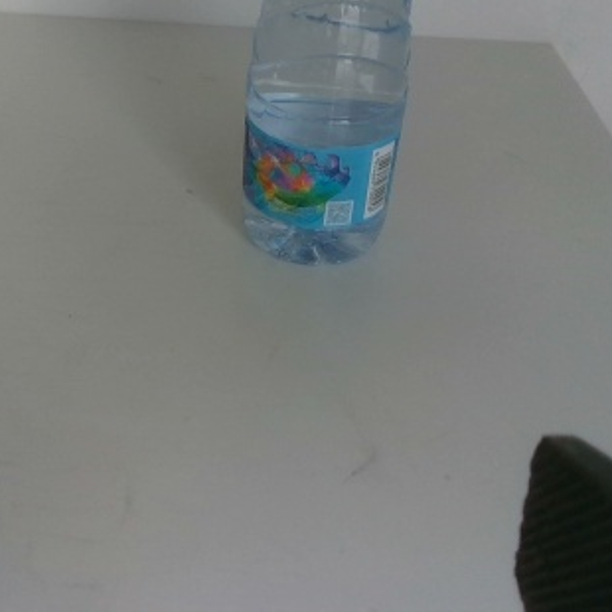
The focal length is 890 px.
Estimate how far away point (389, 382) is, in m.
0.334
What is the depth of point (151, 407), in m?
0.318
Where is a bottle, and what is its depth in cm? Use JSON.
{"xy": [326, 79], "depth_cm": 34.2}
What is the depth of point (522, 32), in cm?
60.1
